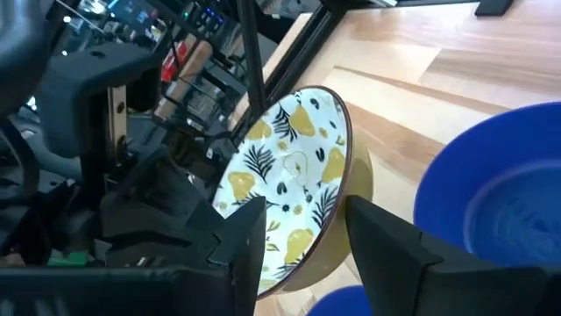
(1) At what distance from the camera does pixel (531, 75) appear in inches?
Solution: 8
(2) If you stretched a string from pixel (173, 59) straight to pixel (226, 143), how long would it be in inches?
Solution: 53
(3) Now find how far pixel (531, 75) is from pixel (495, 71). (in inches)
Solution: 1
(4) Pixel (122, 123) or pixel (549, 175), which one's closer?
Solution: pixel (122, 123)
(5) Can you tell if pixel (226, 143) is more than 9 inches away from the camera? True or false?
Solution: True.
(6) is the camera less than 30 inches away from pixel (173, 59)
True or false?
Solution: False.
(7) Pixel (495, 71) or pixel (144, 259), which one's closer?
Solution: pixel (144, 259)
